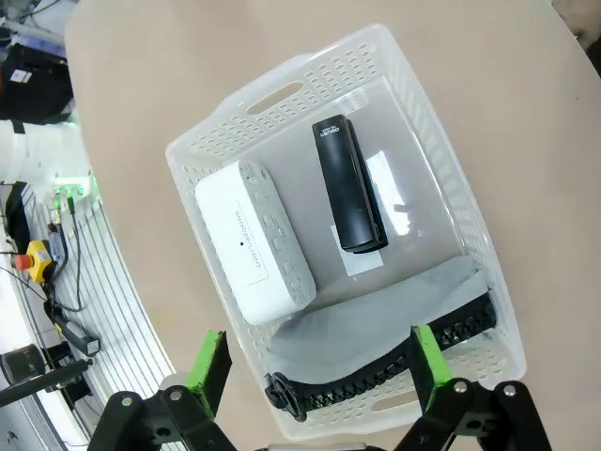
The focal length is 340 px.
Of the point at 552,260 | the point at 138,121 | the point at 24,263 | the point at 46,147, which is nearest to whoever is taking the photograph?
the point at 552,260

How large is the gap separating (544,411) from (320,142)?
14.11 inches

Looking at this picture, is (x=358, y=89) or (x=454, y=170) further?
(x=358, y=89)

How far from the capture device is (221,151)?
0.936 ft

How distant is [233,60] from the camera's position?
28.8cm

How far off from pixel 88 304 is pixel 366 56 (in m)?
0.640

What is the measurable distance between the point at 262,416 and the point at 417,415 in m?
0.187

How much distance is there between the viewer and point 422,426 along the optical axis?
0.282 ft

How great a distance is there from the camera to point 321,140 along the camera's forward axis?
251mm

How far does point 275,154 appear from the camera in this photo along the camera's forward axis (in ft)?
0.956

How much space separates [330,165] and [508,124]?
0.521 ft

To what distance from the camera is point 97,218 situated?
533mm

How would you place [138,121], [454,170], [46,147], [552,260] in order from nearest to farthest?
[454,170]
[552,260]
[138,121]
[46,147]

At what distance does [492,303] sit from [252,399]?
0.264 meters

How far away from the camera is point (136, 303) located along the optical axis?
53.2cm

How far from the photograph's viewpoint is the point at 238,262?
0.250m

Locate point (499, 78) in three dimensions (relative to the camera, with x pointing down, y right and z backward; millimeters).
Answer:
(-132, 169, -234)

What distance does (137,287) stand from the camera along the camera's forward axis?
1.169 feet

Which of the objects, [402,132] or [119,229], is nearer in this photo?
[402,132]

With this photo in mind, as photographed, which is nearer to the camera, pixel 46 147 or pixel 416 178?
pixel 416 178

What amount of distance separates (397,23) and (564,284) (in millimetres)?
279

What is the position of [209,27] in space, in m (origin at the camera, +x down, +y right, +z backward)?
(-0.205, -0.091, -0.288)

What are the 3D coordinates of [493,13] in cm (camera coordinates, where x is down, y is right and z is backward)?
(-19.6, 17.2, -22.3)
